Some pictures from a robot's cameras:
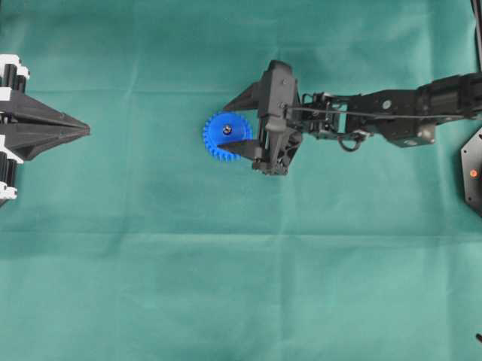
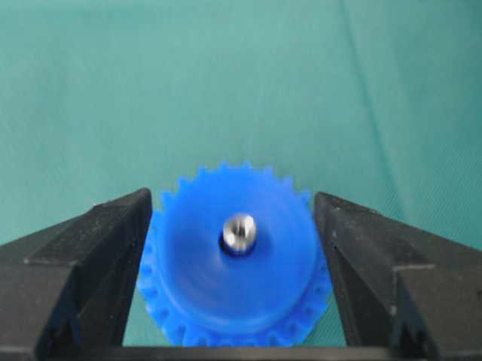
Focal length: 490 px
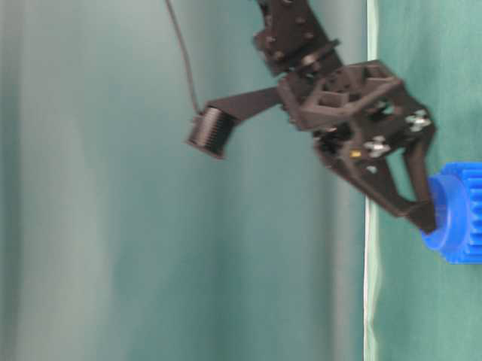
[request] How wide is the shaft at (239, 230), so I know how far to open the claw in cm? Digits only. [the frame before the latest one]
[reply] 1.2
